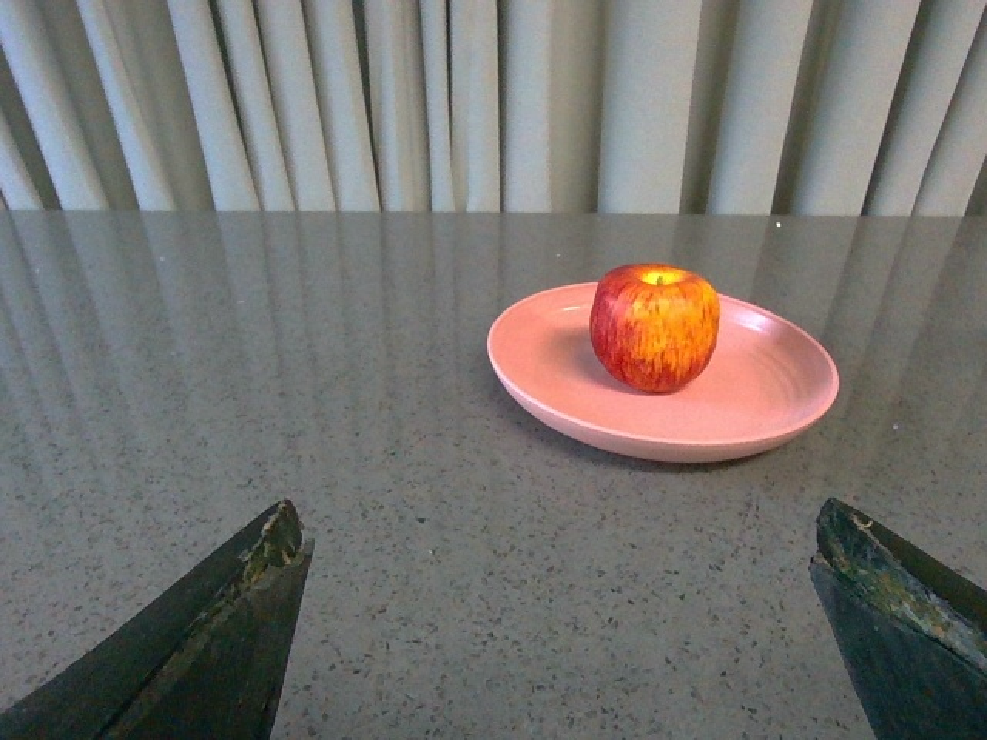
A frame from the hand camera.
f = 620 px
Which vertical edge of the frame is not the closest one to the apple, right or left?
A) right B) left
B
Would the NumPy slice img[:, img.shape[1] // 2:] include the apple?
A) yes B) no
A
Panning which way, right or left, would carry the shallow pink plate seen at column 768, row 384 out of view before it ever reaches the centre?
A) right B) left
B
